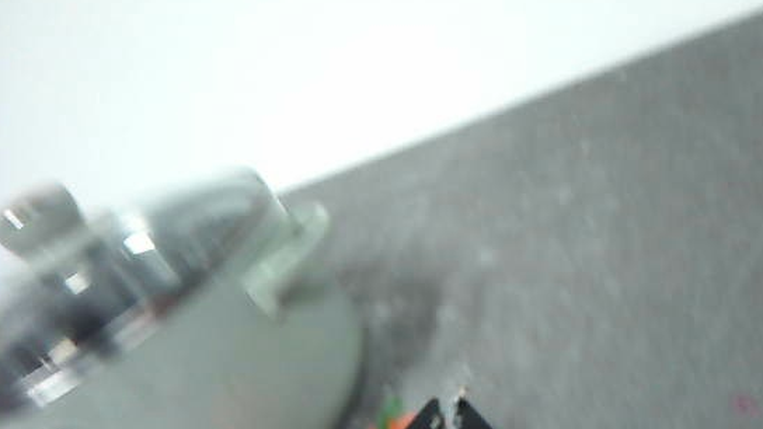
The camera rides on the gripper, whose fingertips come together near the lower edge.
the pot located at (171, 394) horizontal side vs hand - Left.
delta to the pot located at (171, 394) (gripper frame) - Left by 130 mm, then down by 81 mm, then forward by 147 mm.
